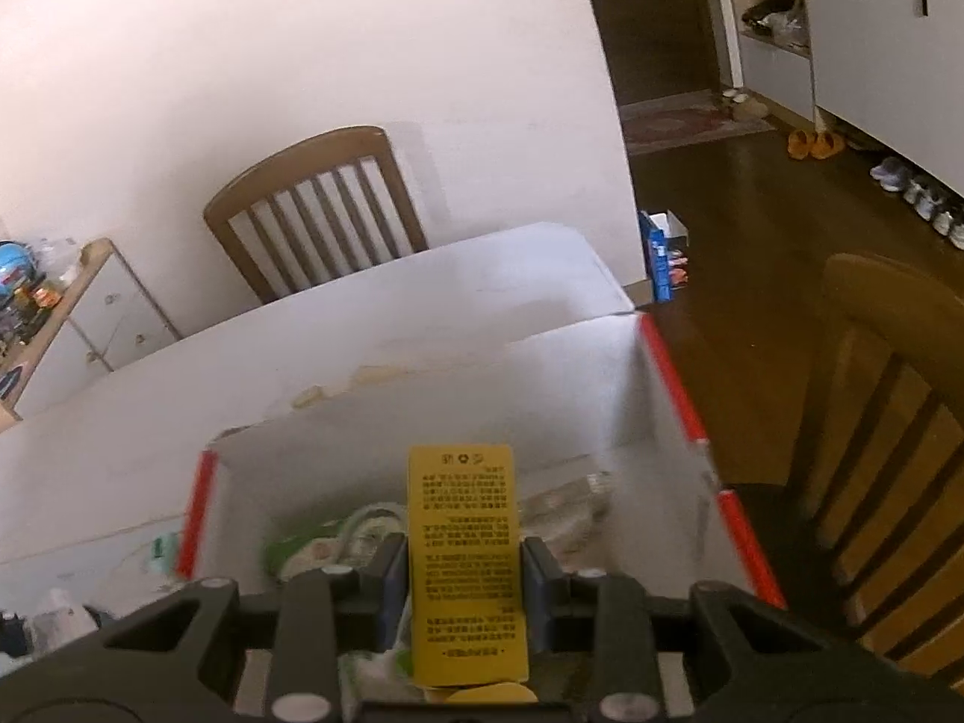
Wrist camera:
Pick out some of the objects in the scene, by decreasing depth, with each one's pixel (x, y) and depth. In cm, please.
- orange shoe: [800, 146]; 186.5 cm
- orange shoe: [826, 146]; 179.3 cm
- wooden chair: [323, 208]; 118.7 cm
- white cabinet: [69, 364]; 96.8 cm
- white cardboard box: [573, 400]; 33.2 cm

